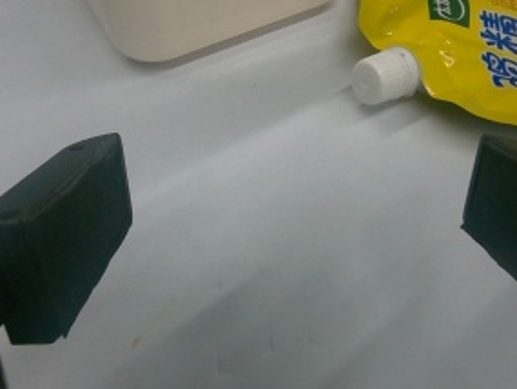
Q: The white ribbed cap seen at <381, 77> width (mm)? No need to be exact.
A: The white ribbed cap seen at <381, 77>: about 28 millimeters.
